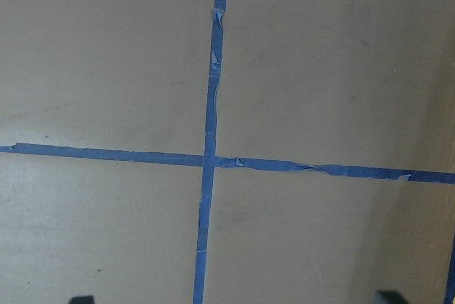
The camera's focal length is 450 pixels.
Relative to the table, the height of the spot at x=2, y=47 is zero centimetres.
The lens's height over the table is forty centimetres.
